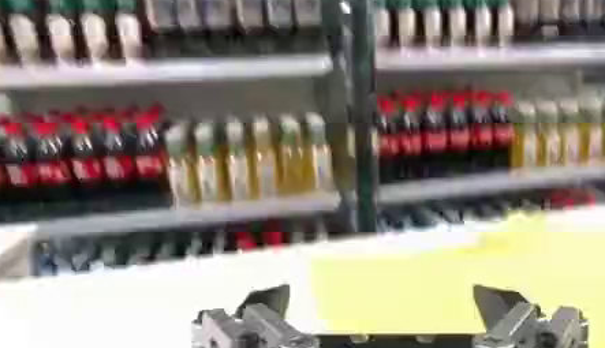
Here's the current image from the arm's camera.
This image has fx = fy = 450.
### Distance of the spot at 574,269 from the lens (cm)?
Depth: 45.1 cm.

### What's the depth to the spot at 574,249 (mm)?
The spot at 574,249 sits about 492 mm away.

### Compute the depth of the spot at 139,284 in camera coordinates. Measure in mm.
About 537 mm from the camera.

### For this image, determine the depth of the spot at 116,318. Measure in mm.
I'd estimate 474 mm.

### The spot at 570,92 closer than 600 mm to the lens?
No.

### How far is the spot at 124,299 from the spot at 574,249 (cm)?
Roughly 51.1 cm.

